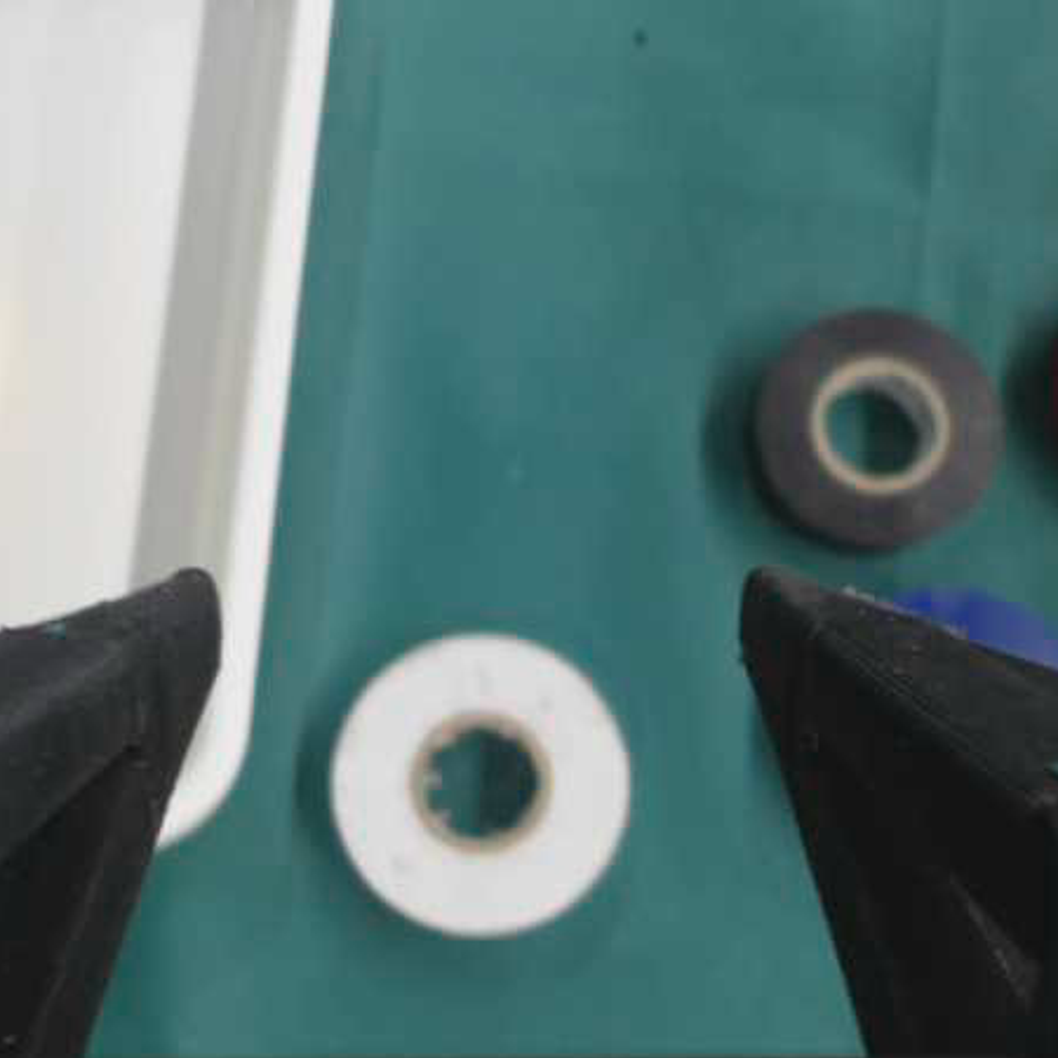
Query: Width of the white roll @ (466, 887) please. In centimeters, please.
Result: 7.6
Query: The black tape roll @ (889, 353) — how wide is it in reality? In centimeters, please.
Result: 6.6
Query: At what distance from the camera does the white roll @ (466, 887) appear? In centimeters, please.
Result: 37.9
